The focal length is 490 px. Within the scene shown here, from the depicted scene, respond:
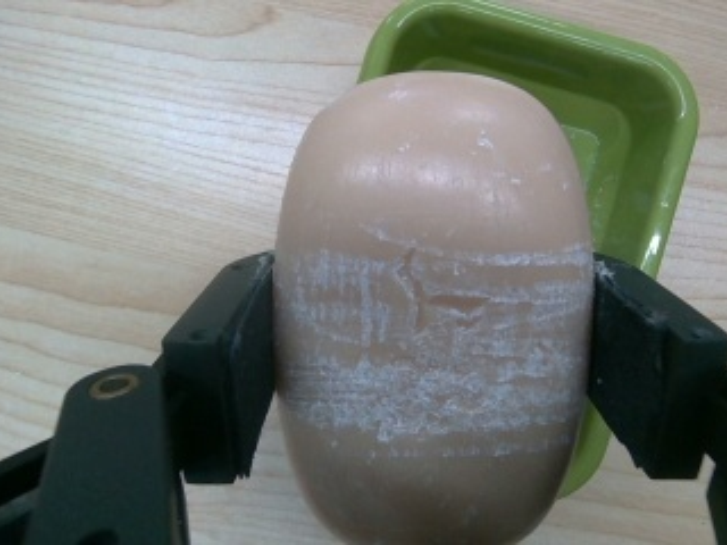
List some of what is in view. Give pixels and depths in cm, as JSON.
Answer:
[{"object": "green soap dish", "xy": [632, 126], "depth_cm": 14.0}, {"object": "pinkish oval soap bar", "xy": [432, 296], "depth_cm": 7.0}]

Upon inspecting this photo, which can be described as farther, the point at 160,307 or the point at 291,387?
the point at 160,307

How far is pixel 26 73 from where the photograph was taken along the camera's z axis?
183 millimetres

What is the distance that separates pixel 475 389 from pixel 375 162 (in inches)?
1.47

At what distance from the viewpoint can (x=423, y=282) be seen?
70 mm

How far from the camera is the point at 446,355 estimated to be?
0.244 feet

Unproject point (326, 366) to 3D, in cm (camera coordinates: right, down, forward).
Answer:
(-0.6, 1.5, 7.9)

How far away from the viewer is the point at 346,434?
0.259 feet

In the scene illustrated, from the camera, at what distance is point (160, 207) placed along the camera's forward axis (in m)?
0.176

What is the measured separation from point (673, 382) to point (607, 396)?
17mm

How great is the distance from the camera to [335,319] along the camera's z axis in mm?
76

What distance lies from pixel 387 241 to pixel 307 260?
0.014 m

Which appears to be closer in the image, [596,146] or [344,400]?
[344,400]

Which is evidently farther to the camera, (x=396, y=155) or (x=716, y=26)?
(x=716, y=26)

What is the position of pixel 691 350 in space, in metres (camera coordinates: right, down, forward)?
(0.045, 0.011, 0.064)

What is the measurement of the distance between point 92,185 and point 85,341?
55 mm

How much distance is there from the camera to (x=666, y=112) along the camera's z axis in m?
0.125

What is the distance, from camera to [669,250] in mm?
158
